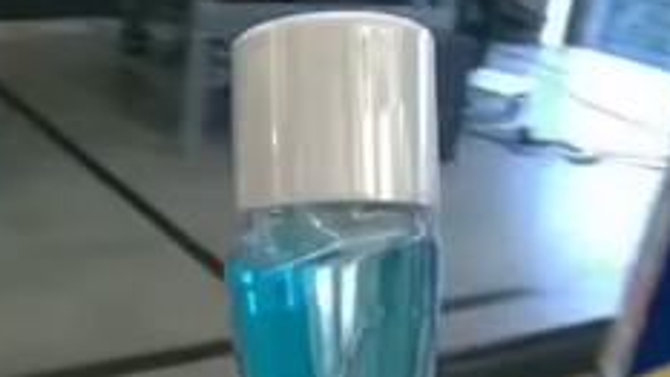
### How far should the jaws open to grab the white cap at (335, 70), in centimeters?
2.1 cm

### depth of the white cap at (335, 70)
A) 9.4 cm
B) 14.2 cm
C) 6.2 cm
A) 9.4 cm

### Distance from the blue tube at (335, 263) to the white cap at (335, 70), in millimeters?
20 mm

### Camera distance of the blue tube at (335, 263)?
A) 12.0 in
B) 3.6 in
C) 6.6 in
B) 3.6 in

